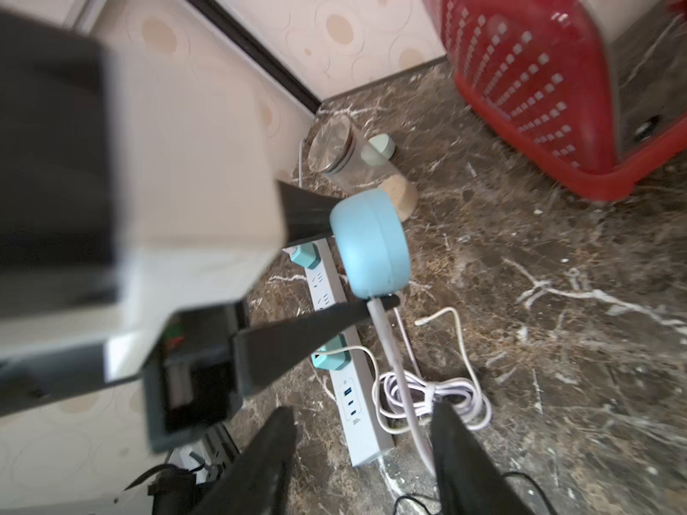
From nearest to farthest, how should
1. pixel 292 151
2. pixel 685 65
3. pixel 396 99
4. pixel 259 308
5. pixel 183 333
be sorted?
1. pixel 183 333
2. pixel 685 65
3. pixel 396 99
4. pixel 259 308
5. pixel 292 151

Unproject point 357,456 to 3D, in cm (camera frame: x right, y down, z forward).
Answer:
(1.6, 20.8, 32.3)

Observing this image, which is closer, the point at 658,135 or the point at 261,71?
the point at 658,135

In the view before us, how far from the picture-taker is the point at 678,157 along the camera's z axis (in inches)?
8.94

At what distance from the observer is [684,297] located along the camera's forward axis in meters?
0.202

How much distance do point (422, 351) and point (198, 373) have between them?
0.933 feet

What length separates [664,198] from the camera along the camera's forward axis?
0.739 ft

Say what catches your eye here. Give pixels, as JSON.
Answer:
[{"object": "stiff grey-white cable", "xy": [378, 330]}, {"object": "clear glass jar", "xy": [353, 165]}]

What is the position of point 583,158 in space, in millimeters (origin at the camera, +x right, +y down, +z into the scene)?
(199, -77, 225)

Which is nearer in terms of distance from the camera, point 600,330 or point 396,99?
point 600,330

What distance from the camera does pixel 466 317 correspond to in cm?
31.4

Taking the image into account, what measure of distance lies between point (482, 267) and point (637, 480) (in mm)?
193

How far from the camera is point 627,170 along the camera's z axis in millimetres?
220

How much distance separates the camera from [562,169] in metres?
0.259

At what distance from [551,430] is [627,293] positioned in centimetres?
12.5

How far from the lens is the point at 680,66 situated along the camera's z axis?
0.559 ft

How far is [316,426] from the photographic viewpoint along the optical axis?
421mm

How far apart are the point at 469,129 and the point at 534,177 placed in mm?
122
